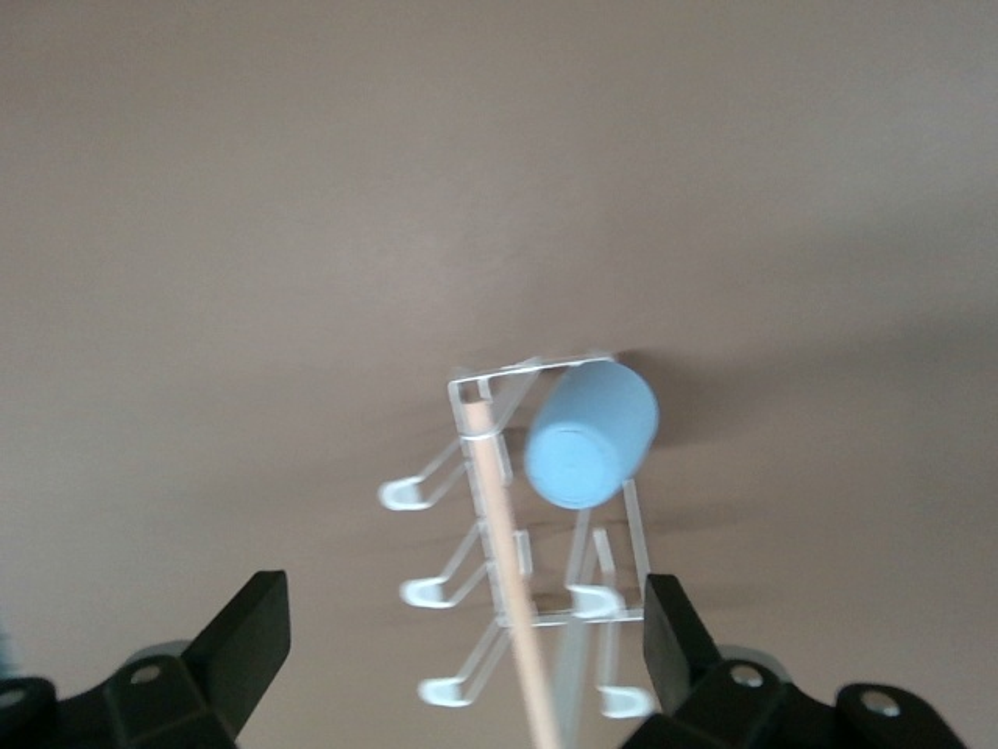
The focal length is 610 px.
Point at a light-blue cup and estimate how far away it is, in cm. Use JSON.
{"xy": [590, 436], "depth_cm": 33.3}
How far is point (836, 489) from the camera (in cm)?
46.9
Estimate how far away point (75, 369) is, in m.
0.594
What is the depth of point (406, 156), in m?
0.484
